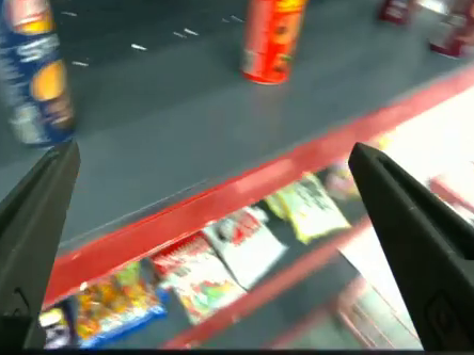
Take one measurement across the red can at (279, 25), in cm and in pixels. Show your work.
Real size ~ 7.0 cm
Endpoints: (247, 21), (300, 29)
Size in pixels = sqrt((300 - 247)**2 + (29 - 21)**2) = 54 px
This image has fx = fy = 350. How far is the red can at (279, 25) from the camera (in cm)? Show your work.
Distance = focal length * real size / size in pixels = 350 * 7.0 / 54 = 45.4 cm
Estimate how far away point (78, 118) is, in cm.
45.8
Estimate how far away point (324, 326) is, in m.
1.14
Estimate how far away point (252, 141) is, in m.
0.41
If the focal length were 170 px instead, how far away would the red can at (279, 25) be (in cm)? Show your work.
Distance = focal length * real size / size in pixels = 170 * 7.0 / 54 = 22.0 cm
